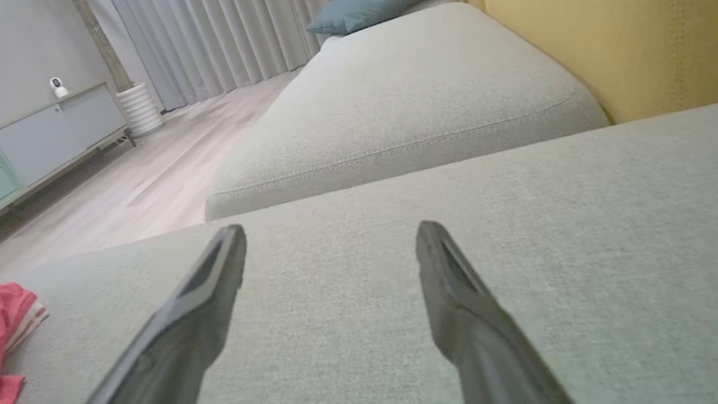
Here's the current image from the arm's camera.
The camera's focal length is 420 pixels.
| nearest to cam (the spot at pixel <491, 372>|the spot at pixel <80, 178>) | spot at pixel <491, 372> |
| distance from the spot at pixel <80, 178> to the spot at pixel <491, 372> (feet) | 10 |
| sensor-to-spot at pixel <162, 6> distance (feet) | 12 |
